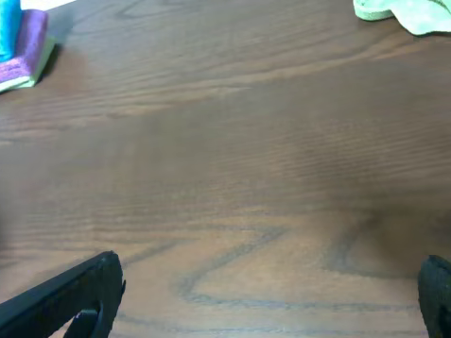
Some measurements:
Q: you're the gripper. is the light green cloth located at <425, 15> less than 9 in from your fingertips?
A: No
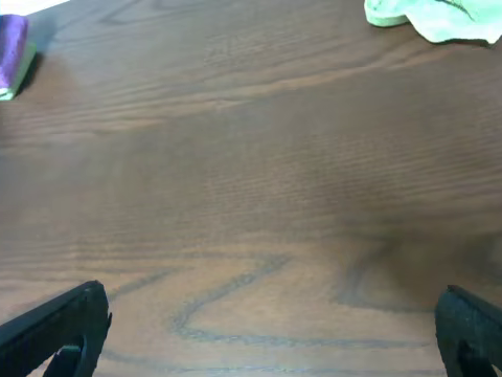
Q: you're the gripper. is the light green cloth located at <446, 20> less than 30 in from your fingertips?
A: Yes
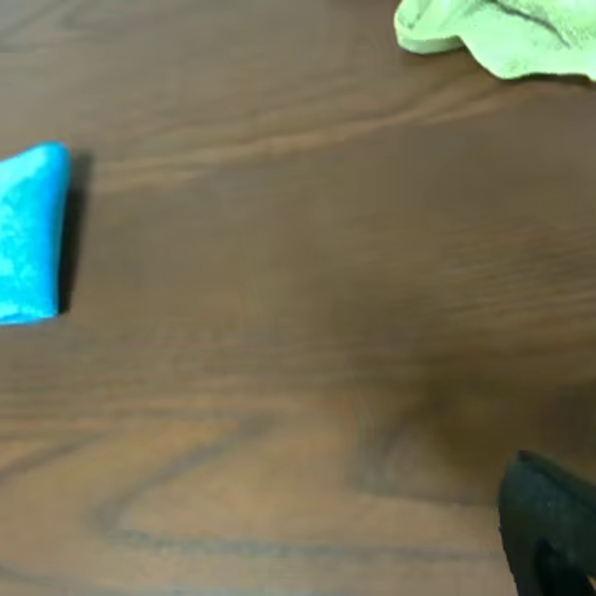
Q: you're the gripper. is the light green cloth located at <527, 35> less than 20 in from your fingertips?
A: Yes
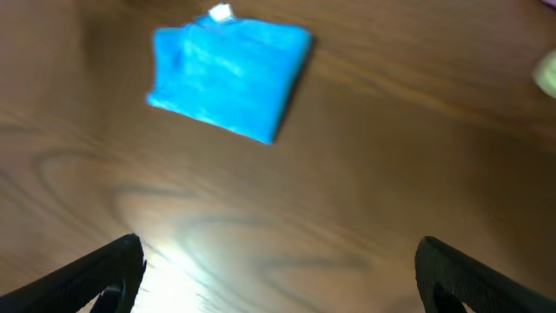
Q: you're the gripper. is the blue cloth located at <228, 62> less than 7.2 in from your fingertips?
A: No
